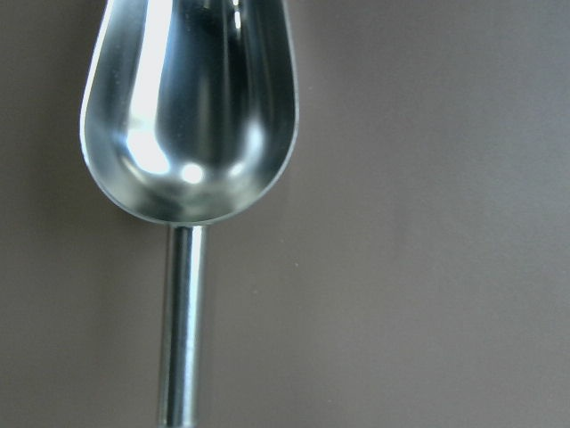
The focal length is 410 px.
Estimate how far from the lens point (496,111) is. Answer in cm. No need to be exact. That's 21cm.
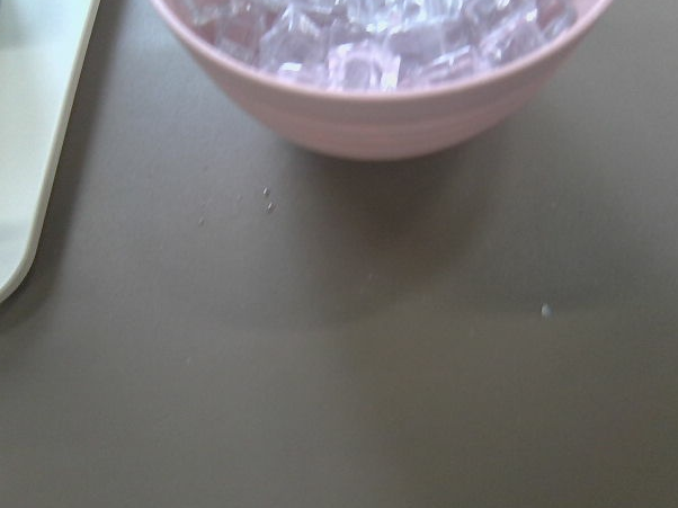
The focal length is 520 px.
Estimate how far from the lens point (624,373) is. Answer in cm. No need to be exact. That's 22cm.
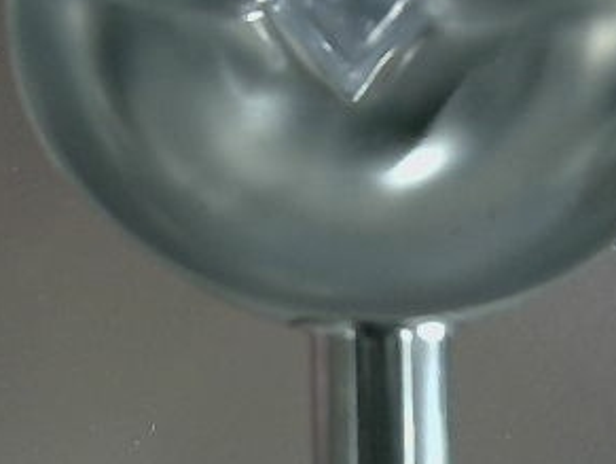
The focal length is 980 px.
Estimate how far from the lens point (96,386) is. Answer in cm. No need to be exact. That's 34cm.
